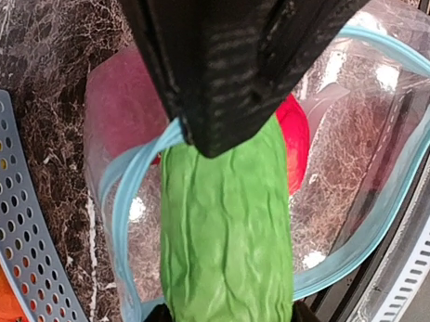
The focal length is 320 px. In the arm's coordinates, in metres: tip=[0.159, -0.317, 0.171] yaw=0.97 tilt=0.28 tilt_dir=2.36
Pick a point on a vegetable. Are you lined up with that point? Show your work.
Vegetable: at (227, 251)
Where the gripper would land: (230, 318)
Gap right in the image: about -0.001 m
Gap up in the image: about 0.033 m
Image right, in the arm's axes = (cos(yaw), sin(yaw)) = (cos(0.97), sin(0.97)) = (0.565, 0.825)
Image up, in the arm's axes = (-sin(yaw), cos(yaw)) = (-0.825, 0.565)
Move = gap right * image right + gap up * image up = -0.001 * (0.565, 0.825) + 0.033 * (-0.825, 0.565) = (-0.028, 0.018) m
Target = tip + move = (0.159, -0.317) + (-0.028, 0.018) = (0.131, -0.299) m
Distance to move = sqrt((-0.028)^2 + 0.018^2) = 0.033 m
Lined up (within 0.02 m)? 0.033 >= 0.02, so no
